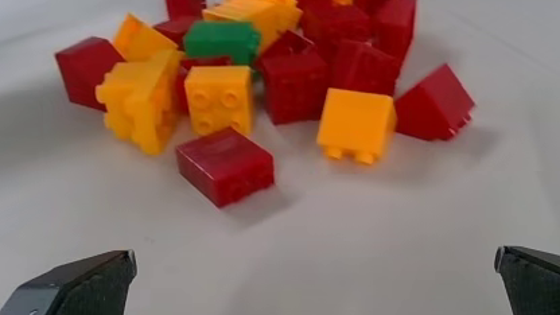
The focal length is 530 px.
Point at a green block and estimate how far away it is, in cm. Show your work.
Location: (207, 39)
Edges: (183, 43), (259, 43)
Apparent size = 259 - 183 = 76 px
Physical size ≈ 4.3 cm
Depth = focal length * physical size / apparent size = 530 * 4.3 / 76 = 30.0 cm
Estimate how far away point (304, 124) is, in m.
0.287
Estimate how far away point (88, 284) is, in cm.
8.1
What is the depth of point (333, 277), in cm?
20.0
